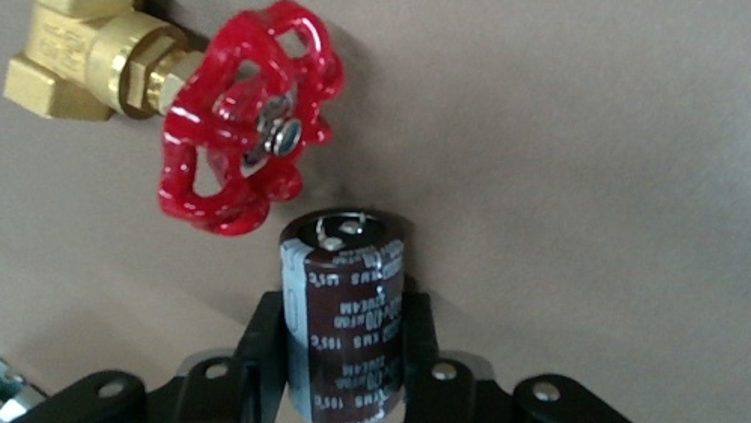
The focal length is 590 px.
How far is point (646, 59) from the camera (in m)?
0.137
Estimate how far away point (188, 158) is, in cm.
10.5
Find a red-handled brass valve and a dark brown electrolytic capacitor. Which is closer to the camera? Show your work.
Red-handled brass valve: pixel (249, 137), depth ≈ 10.8 cm
Dark brown electrolytic capacitor: pixel (343, 354), depth ≈ 13.4 cm
Depths: 10.8 < 13.4
Closer: red-handled brass valve
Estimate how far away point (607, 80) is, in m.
0.139
